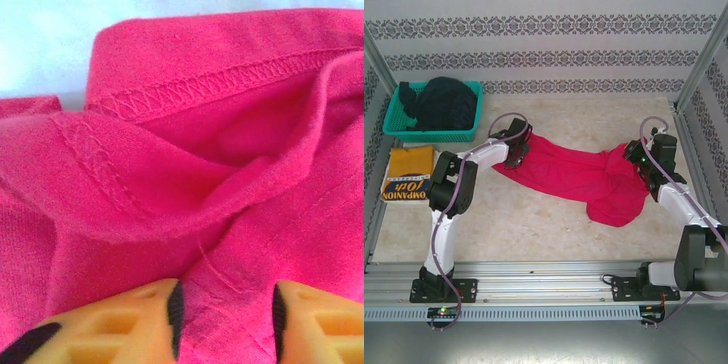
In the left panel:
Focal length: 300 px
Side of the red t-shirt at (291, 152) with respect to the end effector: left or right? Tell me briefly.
Right, I think.

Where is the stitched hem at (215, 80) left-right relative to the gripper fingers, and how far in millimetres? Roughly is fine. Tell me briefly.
It comes to 4 millimeters left.

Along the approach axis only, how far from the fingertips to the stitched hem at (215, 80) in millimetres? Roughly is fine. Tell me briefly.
Approx. 21 millimeters.

